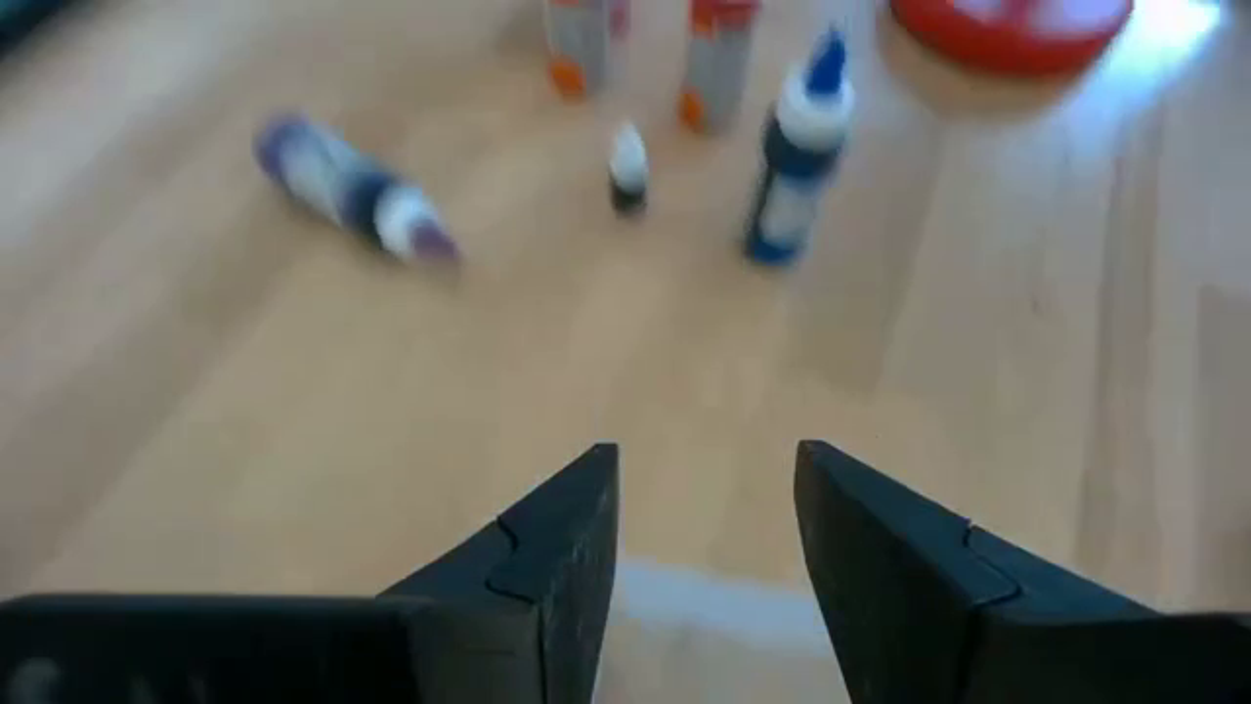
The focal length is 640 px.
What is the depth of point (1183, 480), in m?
0.279
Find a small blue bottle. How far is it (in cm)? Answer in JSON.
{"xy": [806, 133], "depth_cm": 24.8}
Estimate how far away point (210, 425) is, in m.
0.273
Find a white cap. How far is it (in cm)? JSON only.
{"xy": [628, 165], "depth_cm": 30.5}
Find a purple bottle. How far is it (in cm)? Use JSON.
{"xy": [323, 173], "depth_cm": 29.9}
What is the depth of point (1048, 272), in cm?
32.9
